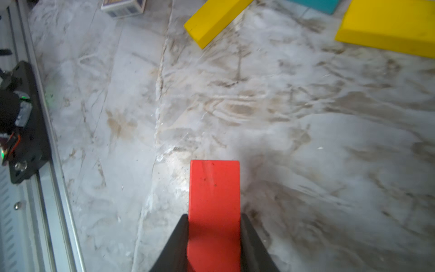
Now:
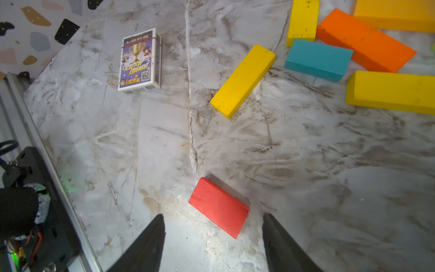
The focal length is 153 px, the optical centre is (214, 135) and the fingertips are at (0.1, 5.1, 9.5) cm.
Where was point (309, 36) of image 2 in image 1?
out of view
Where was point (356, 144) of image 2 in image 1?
[332, 87]
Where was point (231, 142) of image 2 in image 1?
[198, 73]
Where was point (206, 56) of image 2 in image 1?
out of view
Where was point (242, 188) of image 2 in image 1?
[198, 121]
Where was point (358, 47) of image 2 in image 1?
out of view
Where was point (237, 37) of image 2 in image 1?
out of view
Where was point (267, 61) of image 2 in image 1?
out of view
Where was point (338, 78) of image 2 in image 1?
[331, 7]
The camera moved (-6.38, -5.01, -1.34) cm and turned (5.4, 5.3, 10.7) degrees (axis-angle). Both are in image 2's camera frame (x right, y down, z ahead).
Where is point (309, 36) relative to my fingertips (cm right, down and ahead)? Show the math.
Same point in image 1: out of view, so can't triangulate
Depth ≈ 17.6 cm
Right of the camera ≈ 11.0 cm
Down from the camera ≈ -10.6 cm
From the fingertips = (right, down, depth) - fingertips = (11.0, -10.6, 17.6) - (0.1, 5.1, 9.5) = (10.9, -15.7, 8.1) cm
Would the fingertips close on that exact spot? no
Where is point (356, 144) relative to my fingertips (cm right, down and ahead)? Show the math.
Same point in image 1: (332, 87)
Lens distortion: small
With the camera's turn undone = (332, 87) rotated by (-5.4, -5.3, -10.7) degrees = (300, 87)
Disparity in y = 87 - 144 = -57 px
Pixels from centre = 87 - 135 = -48 px
Depth = (focal length · move down - pixels from centre · move ahead) / disparity = (153 · (-5.01) - (-48) · (-1.34)) / (-57) = (-766.53 - 64.32) / (-57) = -830.85 / (-57) = 14.6 cm
Right of the camera = (x - centre x) · depth / focal length = (356 - 214) · 14.6 / 153 = 13.6 cm
Down from the camera = (y - centre y) · depth / focal length = (144 - 135) · 14.6 / 153 = 0.9 cm
From the fingertips = (right, down, depth) - fingertips = (13.6, 0.9, 14.6) - (0.1, 5.1, 9.5) = (13.5, -4.2, 5.1) cm
Would the fingertips close on that exact spot? no
